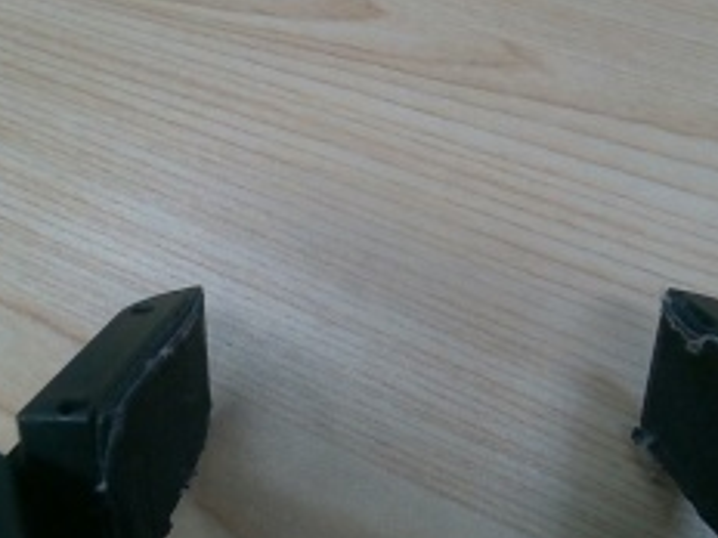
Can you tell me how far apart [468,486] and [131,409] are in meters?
0.06

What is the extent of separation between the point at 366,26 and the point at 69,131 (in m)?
0.07

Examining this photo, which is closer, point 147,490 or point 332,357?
point 147,490

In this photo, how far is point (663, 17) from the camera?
0.508 feet

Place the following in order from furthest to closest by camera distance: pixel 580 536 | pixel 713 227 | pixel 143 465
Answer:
pixel 713 227 > pixel 580 536 > pixel 143 465

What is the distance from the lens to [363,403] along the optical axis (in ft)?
0.35

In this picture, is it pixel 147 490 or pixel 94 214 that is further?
pixel 94 214

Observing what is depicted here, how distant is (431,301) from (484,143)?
38mm

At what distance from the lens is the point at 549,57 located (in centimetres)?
14.8

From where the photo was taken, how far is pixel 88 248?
4.86 inches

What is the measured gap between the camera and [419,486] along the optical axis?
100 mm

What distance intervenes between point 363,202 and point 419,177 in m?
0.01

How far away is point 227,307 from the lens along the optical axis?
4.60 inches

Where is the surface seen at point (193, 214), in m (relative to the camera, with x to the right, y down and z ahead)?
(-0.031, -0.010, 0.127)

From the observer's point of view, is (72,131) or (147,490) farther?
(72,131)

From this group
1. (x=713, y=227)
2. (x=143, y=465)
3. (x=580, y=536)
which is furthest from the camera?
(x=713, y=227)

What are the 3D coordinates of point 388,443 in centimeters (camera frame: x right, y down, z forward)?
(0.5, 2.7, 10.4)

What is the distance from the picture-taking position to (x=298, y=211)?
0.417 ft

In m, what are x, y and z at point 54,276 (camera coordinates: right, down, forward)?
(-0.054, 0.001, 0.120)

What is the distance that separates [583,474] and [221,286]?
0.07m

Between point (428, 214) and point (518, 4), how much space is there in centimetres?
6.4

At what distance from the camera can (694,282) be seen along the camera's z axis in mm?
118

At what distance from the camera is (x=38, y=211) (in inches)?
5.02
